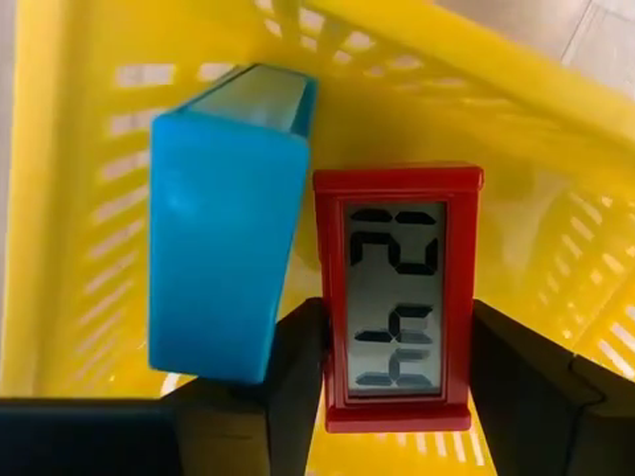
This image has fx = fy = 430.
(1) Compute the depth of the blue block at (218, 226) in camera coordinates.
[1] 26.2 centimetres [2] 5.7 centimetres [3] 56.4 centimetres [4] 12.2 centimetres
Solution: [2] 5.7 centimetres
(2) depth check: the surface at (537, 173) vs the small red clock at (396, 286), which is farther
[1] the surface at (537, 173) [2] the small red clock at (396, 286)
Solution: [1] the surface at (537, 173)
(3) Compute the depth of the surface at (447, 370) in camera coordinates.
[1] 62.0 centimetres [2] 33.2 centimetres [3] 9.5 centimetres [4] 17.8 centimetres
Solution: [3] 9.5 centimetres
